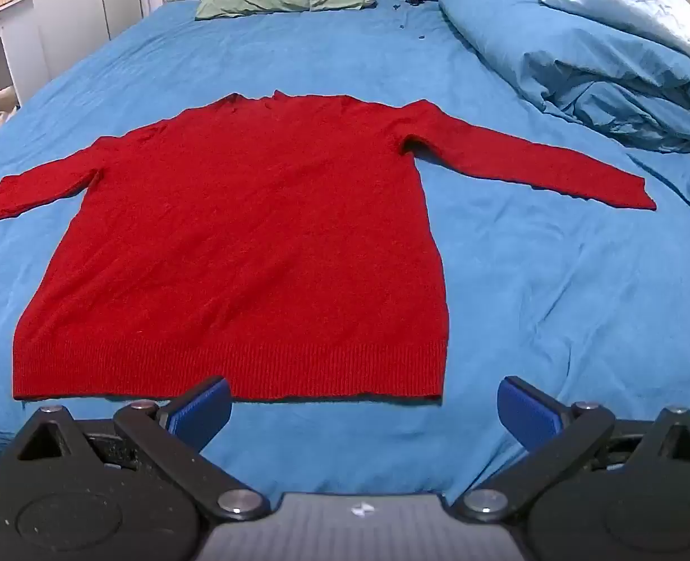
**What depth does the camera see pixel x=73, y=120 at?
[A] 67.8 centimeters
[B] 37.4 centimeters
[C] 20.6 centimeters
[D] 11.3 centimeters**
A

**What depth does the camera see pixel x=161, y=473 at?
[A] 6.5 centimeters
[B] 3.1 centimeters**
A

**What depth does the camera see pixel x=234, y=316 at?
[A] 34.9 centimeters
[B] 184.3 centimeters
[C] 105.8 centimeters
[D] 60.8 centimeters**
A

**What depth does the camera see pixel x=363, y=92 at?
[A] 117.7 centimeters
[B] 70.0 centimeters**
B

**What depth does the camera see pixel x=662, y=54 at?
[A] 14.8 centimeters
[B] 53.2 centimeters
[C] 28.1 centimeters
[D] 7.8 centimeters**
B

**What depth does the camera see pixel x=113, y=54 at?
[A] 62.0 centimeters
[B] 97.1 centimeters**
B

